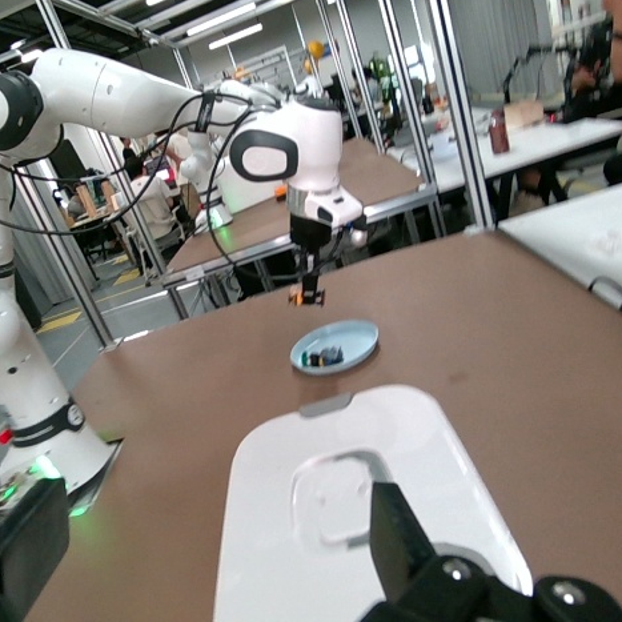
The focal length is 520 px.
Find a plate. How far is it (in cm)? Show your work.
Pixel: (356, 336)
Edges: (292, 362), (377, 333)
Apparent size = √((377 - 292)² + (362 - 333)²) = 90 px
Real size ≈ 18.2 cm
Depth = focal length · real size / apparent size = 520 · 18.2 / 90 = 105.2 cm
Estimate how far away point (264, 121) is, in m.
0.733
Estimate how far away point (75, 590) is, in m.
0.705
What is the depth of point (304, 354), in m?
1.074
